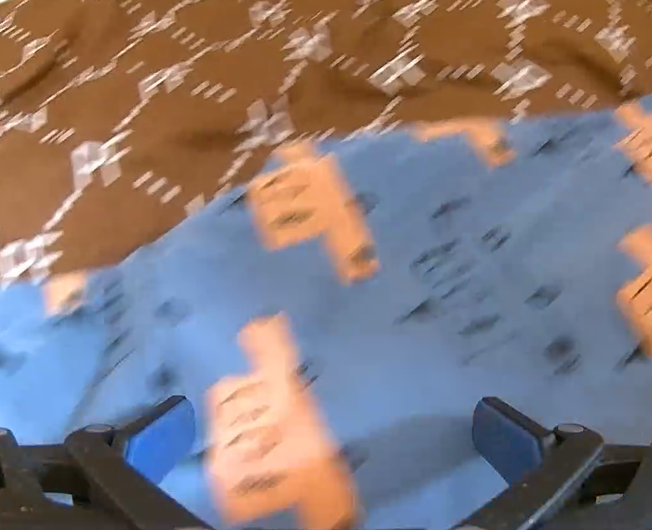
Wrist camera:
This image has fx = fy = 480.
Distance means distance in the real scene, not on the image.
A straight line from the point at x=382, y=477 to the point at x=66, y=401 would be 13 centimeters long.
Seen from the camera, of the point at x=619, y=189 and the point at x=214, y=81 the further one is the point at x=214, y=81.
Along the optical axis, the point at x=39, y=4 is offset behind the point at x=363, y=349 by 13 centimeters.
Comparing how far the point at x=382, y=477 and the point at x=235, y=224 are from the camera, the farther is the point at x=235, y=224.
The straight-line distance between the point at x=39, y=4 and the point at x=363, y=349 is 40 centimeters.
